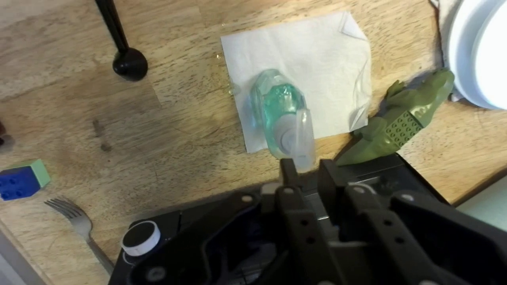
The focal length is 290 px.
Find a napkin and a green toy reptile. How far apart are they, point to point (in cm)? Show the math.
Napkin: pixel (328, 79), depth: about 34.7 cm
Green toy reptile: pixel (396, 123), depth: about 32.2 cm
Offset across the image: about 8.7 cm
Depth offset = 34.7 - 32.2 = 2.5 cm
Distance = sqrt(offset across the image^2 + depth offset^2) = sqrt(8.7^2 + 2.5^2) = 9.1 cm
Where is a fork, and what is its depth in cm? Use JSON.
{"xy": [82, 227], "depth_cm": 40.6}
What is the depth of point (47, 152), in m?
0.366
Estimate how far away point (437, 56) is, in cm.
34.7
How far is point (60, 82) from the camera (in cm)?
33.4
